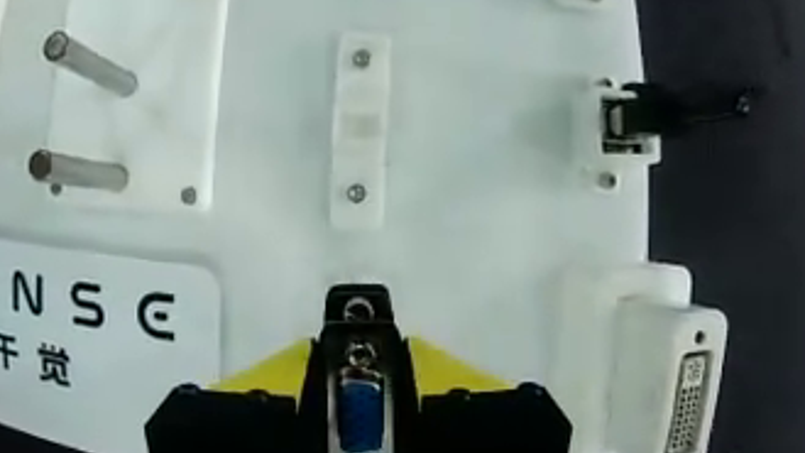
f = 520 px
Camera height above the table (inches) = 6.4
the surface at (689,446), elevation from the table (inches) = 2.6
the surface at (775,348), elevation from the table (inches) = 0.0
